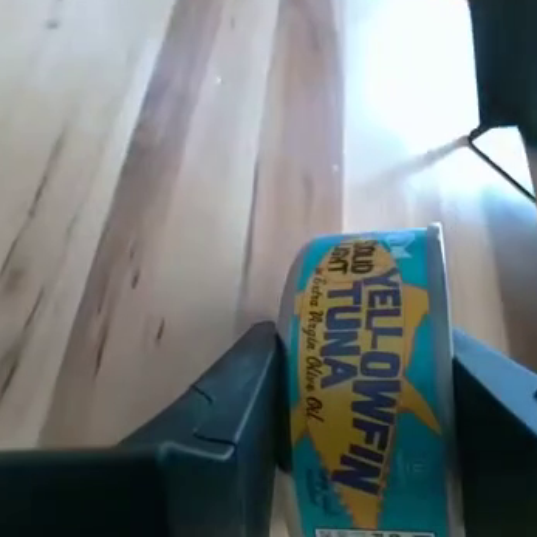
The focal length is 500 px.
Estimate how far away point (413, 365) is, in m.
0.087
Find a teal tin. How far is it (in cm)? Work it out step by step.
Pixel: (362, 310)
Opposite edges: (289, 389), (451, 380)
Apparent size = √((451 − 289)² + (389 − 380)²) = 162 px
Physical size ≈ 2.9 cm
Distance = focal length × physical size / apparent size = 500 × 2.9 / 162 = 9.0 cm
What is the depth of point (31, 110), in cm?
13.3
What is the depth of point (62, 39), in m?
0.148
